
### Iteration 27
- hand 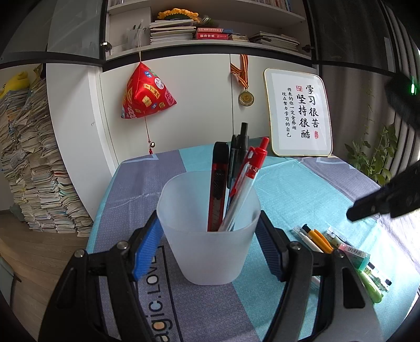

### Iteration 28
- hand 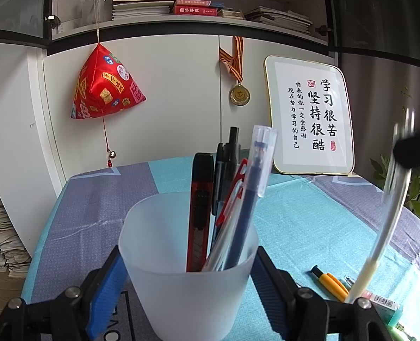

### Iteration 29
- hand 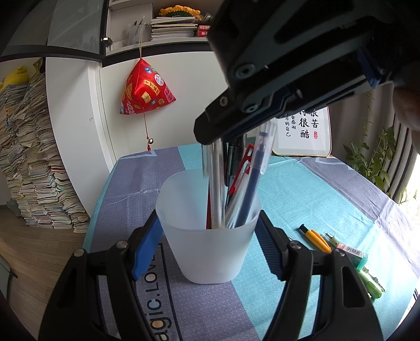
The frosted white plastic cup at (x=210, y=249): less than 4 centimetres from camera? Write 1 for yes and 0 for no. 0
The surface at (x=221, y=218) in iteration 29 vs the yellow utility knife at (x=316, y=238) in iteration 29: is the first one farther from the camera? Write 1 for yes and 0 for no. 0
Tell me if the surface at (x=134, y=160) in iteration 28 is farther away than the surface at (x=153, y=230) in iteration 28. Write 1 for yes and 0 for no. 1
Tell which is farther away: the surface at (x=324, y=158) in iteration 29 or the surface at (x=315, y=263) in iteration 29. The surface at (x=324, y=158) in iteration 29.
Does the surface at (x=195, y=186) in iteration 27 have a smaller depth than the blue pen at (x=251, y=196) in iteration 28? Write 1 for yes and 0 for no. 0
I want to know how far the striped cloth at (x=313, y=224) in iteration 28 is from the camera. 25.6 centimetres.
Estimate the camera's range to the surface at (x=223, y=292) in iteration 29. 12.4 centimetres.
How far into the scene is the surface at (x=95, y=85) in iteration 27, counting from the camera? 43.3 centimetres.
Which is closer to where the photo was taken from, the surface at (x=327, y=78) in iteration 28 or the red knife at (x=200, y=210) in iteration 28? The red knife at (x=200, y=210) in iteration 28.
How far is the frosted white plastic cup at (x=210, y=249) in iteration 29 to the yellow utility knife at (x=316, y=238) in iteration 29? 15.4 centimetres.
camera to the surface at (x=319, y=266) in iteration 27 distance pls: 5.9 centimetres.
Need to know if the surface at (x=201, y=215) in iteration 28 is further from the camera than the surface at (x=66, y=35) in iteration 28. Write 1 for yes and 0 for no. 0
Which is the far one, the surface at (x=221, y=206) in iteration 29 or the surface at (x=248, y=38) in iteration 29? The surface at (x=221, y=206) in iteration 29.
